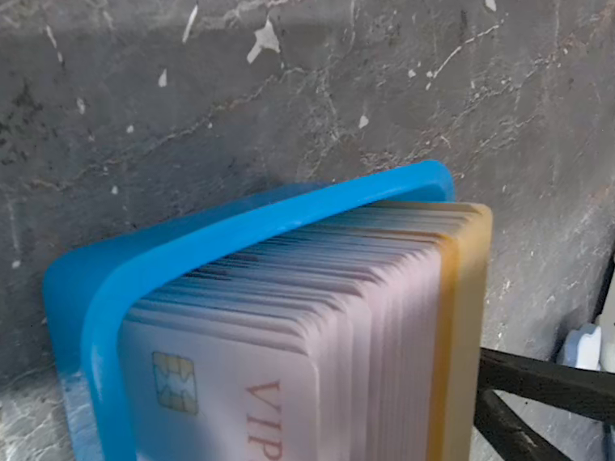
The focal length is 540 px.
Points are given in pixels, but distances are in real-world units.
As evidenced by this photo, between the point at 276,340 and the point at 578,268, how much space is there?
0.30 meters

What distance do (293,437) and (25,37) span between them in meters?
0.08

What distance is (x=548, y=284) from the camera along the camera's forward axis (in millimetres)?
314

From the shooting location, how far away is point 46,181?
0.10m

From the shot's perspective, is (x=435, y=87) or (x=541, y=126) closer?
(x=435, y=87)

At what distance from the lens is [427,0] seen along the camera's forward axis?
181 millimetres

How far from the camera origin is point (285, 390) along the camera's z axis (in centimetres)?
8.7

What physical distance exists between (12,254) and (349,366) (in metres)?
0.07

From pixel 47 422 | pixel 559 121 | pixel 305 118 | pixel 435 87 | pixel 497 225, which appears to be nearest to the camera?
pixel 47 422

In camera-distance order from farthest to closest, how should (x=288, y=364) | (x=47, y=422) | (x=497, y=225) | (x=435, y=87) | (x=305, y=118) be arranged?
(x=497, y=225), (x=435, y=87), (x=305, y=118), (x=47, y=422), (x=288, y=364)

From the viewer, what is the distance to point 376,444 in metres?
0.11

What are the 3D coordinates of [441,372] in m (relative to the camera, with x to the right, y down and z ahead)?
(0.028, 0.029, 0.122)

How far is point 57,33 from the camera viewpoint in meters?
0.10

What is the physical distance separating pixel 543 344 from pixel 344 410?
0.27m

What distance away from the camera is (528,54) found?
240mm

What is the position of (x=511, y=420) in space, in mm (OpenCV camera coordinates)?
(60, 54, 174)

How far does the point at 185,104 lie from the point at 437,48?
10.1 centimetres

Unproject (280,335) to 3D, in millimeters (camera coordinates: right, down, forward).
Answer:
(-5, 16, 85)

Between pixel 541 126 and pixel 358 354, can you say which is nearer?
pixel 358 354

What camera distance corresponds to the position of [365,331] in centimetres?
9.6

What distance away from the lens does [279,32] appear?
13.7 cm

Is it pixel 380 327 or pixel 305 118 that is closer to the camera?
pixel 380 327

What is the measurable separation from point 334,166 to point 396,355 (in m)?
0.07
